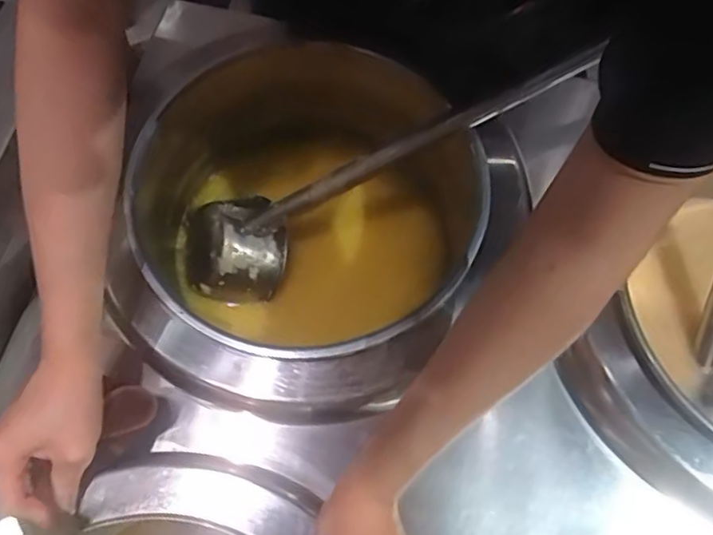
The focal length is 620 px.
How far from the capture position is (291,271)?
2.003 ft

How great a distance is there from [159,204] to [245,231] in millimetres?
82

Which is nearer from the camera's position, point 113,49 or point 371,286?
point 113,49

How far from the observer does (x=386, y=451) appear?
1.279 ft

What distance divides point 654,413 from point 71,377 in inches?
15.65

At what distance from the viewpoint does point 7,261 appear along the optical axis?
448 millimetres

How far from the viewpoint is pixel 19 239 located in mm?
455

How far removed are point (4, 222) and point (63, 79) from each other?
135mm

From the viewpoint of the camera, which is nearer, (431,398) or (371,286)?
(431,398)

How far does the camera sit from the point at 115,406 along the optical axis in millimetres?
429

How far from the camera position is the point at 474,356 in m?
0.351

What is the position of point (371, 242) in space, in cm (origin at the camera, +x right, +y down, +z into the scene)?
(1.5, -2.5, 62.7)

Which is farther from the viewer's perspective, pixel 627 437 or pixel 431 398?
pixel 627 437

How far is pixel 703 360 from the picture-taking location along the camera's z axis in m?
0.564

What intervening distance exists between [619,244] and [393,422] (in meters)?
0.172

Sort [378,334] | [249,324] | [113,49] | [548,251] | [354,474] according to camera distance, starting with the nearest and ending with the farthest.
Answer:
[548,251]
[113,49]
[354,474]
[378,334]
[249,324]

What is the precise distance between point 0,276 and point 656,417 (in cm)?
48.4

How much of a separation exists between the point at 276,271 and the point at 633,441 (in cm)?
32.5

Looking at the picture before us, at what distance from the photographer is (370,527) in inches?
15.30

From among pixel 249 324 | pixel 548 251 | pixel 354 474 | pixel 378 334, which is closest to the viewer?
pixel 548 251

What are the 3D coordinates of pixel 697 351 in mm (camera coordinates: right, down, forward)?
(302, 75, 568)

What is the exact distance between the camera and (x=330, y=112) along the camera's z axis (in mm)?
594

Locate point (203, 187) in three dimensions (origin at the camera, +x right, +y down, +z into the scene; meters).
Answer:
(-0.159, -0.083, 0.630)
